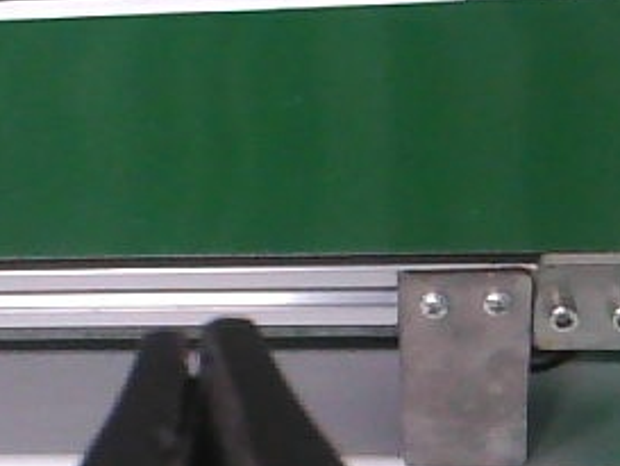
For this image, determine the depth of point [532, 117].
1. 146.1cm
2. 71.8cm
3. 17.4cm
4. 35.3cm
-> 4
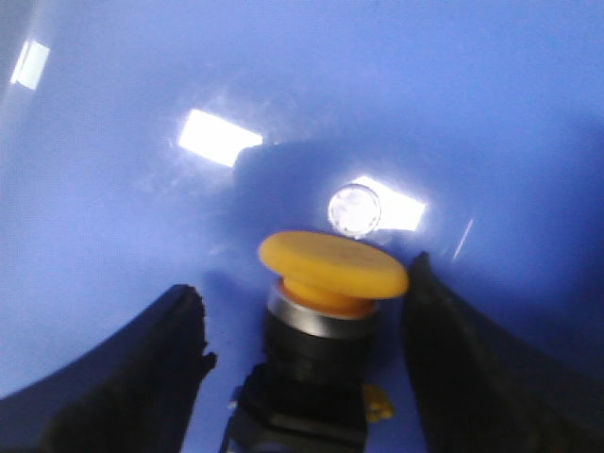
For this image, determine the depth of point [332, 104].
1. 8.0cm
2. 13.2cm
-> 2
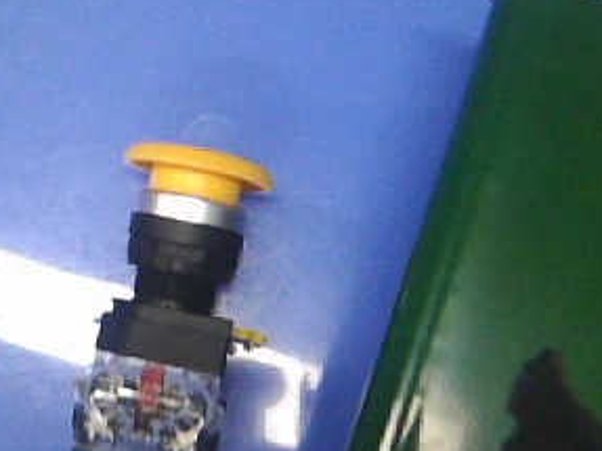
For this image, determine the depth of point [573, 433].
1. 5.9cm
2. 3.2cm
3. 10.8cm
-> 3
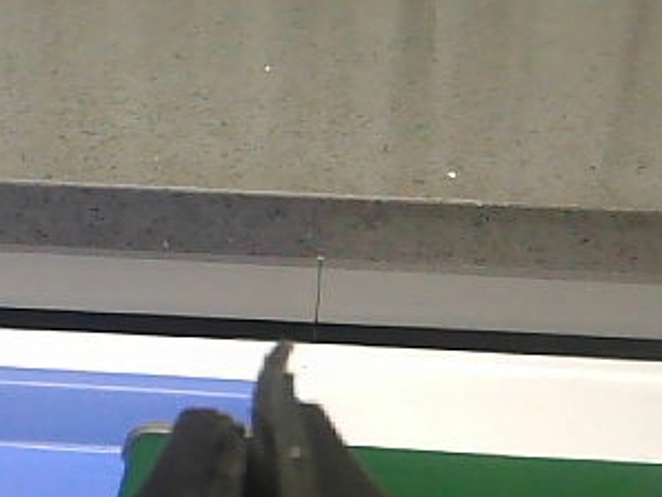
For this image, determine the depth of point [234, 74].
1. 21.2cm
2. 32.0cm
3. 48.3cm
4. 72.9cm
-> 4
